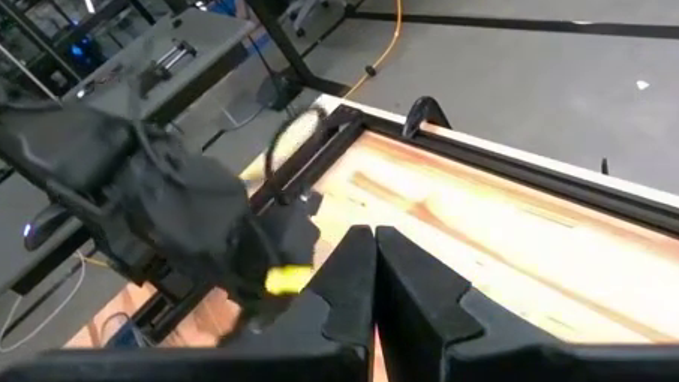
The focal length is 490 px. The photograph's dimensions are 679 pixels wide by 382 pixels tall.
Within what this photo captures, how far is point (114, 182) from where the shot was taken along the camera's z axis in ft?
1.206

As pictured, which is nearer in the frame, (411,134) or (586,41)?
(411,134)

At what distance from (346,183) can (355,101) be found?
1974 mm

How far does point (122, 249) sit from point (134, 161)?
261 mm

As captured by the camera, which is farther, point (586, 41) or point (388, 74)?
point (388, 74)

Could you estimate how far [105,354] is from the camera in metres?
0.036

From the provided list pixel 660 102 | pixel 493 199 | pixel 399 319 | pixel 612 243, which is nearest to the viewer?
pixel 399 319

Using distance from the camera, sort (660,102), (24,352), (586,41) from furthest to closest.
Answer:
(24,352) → (586,41) → (660,102)

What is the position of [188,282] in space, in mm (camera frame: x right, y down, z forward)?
(-218, 130, 701)

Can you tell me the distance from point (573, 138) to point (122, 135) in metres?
1.691

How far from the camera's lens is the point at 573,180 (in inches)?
20.52

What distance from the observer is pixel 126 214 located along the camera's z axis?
35.7 centimetres

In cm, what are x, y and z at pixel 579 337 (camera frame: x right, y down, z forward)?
(20.8, 12.7, 43.0)

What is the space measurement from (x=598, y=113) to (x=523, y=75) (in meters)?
0.432

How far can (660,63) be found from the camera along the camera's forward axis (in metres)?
1.749

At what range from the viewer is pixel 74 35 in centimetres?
311.7

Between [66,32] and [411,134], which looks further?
[66,32]

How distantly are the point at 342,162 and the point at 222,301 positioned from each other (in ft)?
0.904

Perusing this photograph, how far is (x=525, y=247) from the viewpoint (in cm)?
51.1

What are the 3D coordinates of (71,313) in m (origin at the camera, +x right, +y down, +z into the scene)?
(-1.412, 0.644, 2.554)

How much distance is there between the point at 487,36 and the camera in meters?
2.421

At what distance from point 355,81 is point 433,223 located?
228.2cm

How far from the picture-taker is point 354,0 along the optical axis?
11.658ft
